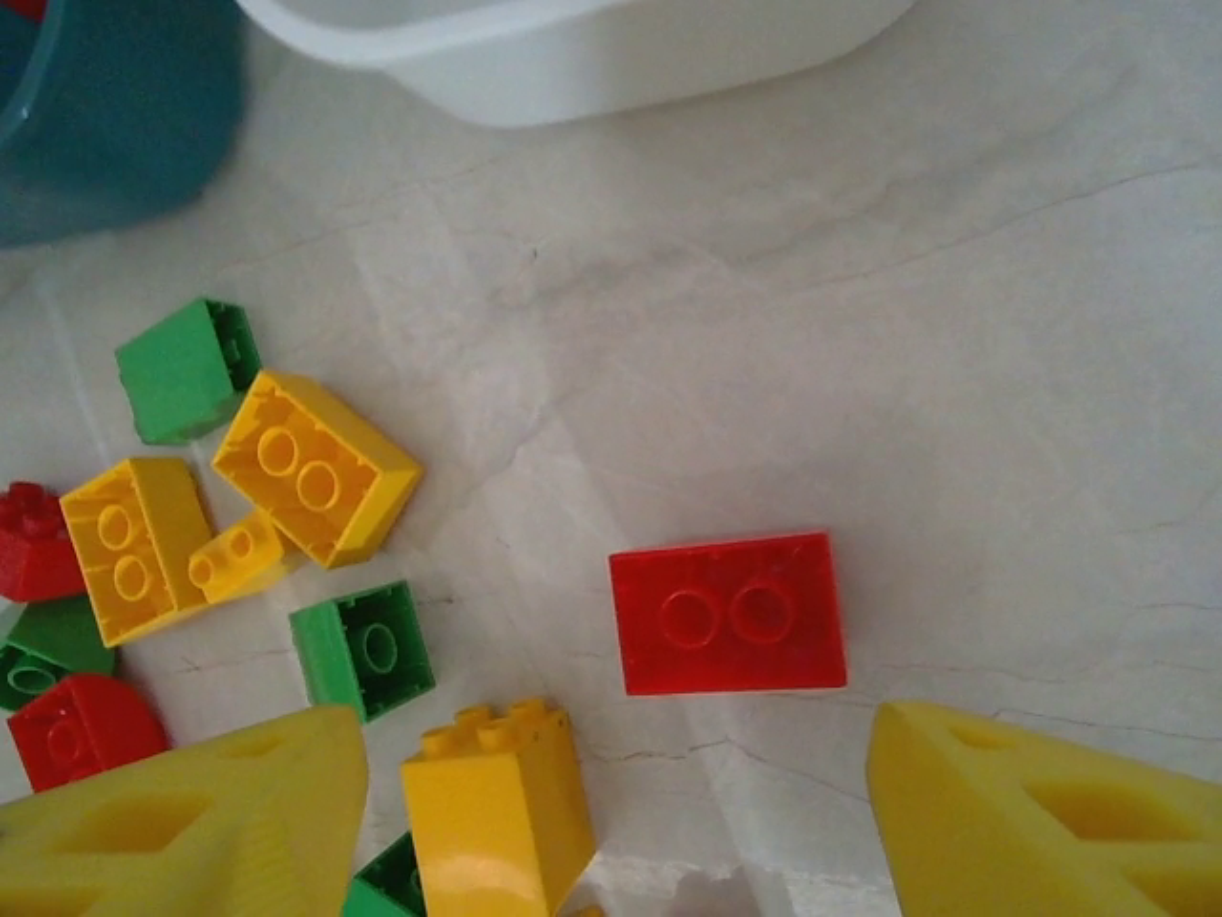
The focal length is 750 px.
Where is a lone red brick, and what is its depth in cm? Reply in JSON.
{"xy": [728, 614], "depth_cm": 16.2}
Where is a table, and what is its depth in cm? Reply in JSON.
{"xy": [993, 383], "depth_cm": 16.4}
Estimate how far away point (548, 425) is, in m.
0.20
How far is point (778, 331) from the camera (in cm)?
17.9
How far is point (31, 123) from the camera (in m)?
0.17
